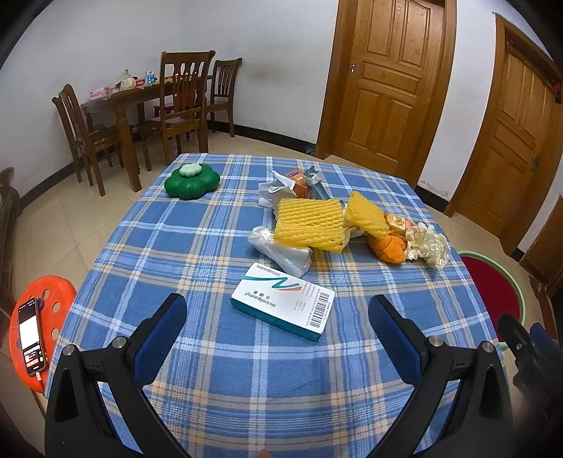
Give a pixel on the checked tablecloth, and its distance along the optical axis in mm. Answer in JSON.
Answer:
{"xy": [197, 246], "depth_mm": 254}

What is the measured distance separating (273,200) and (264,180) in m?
0.11

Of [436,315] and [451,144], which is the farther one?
[451,144]

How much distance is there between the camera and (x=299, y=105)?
5.768ft

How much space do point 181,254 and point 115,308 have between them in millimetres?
104

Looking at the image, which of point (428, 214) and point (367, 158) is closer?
point (428, 214)

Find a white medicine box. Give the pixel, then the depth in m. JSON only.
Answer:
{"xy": [283, 304], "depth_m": 0.186}

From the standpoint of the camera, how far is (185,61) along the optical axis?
0.91 metres

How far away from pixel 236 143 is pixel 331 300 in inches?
86.55

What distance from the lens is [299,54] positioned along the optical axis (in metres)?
1.44

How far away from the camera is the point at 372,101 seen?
155.0 cm

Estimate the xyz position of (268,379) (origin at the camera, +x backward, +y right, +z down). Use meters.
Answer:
(-0.151, -0.009, 0.121)

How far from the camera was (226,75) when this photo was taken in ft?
5.99

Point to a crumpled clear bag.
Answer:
(277,252)

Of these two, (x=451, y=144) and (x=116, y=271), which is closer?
(x=116, y=271)

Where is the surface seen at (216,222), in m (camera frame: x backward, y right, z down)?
(-0.291, -0.087, -0.015)

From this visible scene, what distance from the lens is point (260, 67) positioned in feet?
5.51

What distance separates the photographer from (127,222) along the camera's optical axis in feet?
0.89

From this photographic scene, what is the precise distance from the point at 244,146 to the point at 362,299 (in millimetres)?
2083

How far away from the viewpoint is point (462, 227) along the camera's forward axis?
139.6 centimetres

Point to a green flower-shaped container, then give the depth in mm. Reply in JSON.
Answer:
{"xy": [191, 183], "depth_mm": 316}
